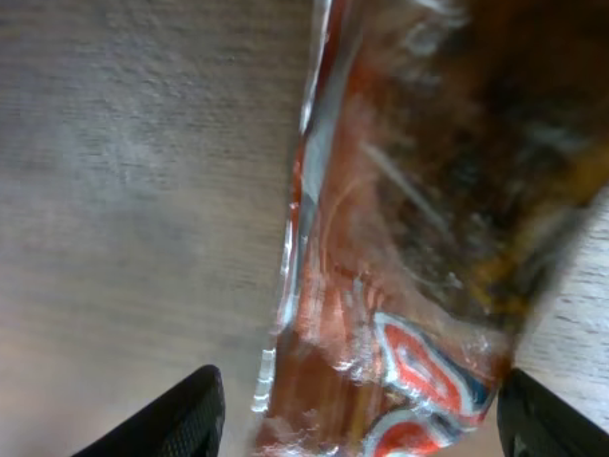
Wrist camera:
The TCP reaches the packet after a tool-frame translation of 2 cm right, 6 cm up and 0 cm back.
